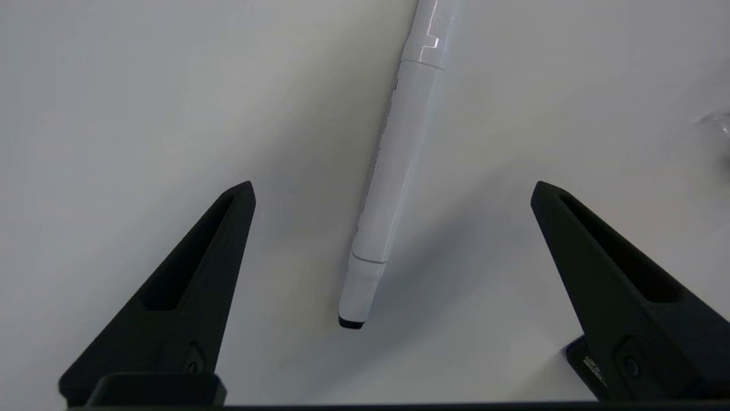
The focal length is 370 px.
- the surface at (306, 301) compared to the marker near (393, 166), nearer: The marker near (393, 166)
- the surface at (710, 134) distance from lens: 17 centimeters
- the surface at (661, 83) observed depth: 16 centimeters
- the surface at (447, 144) depth estimate: 16 centimeters
